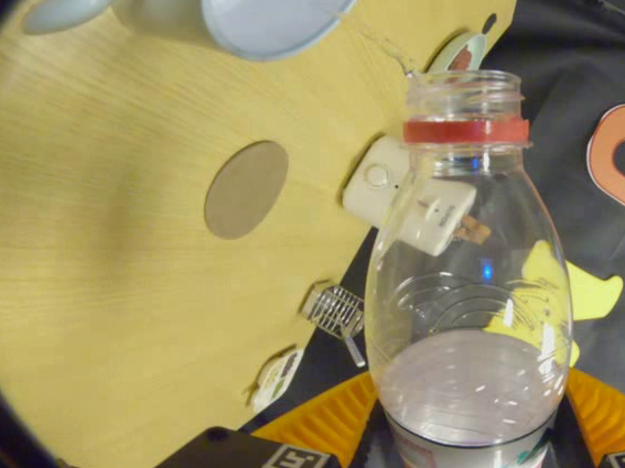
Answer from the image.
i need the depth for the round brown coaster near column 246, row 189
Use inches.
14.3 inches or so.
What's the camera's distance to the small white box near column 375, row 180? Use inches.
18.2 inches from the camera.
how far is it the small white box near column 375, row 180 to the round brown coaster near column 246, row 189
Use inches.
Roughly 7.1 inches.
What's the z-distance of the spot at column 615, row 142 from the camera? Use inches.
It's about 24.5 inches away.
